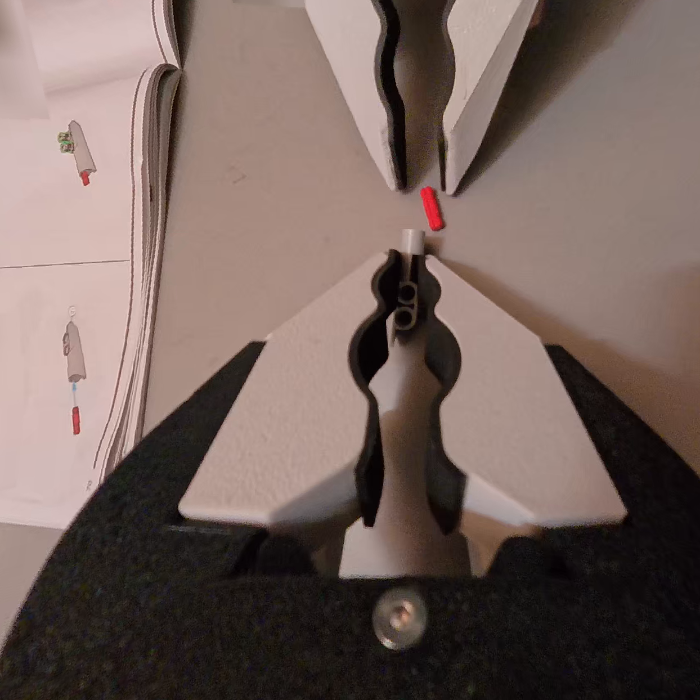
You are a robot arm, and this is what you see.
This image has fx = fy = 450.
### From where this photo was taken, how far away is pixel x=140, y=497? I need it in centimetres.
7.3

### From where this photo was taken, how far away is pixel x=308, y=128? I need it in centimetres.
17.6

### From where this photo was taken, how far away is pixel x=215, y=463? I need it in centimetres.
7.7

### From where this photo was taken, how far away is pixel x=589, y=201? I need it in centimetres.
13.1

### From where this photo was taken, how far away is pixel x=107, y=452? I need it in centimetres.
18.8

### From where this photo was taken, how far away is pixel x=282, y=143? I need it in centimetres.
18.0

